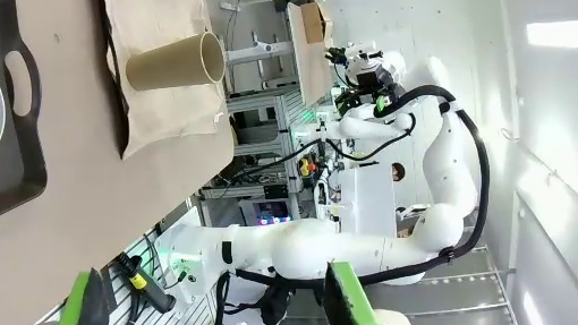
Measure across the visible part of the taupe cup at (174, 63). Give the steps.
Physical span ≈ 7.3 cm
Edges: (169, 44), (181, 85)
Span in the image = √((181 − 169)² + (85 − 44)²) = 43 px
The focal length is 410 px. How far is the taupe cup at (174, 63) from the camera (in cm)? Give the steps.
Distance = focal length × physical span / span in the image = 410 × 7.3 / 43 = 69.6 cm
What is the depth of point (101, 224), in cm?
61.5
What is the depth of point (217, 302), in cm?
123.4
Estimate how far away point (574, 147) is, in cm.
240.0
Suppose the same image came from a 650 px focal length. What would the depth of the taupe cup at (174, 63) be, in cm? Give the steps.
Distance = focal length × physical span / span in the image = 650 × 7.3 / 43 = 110.3 cm
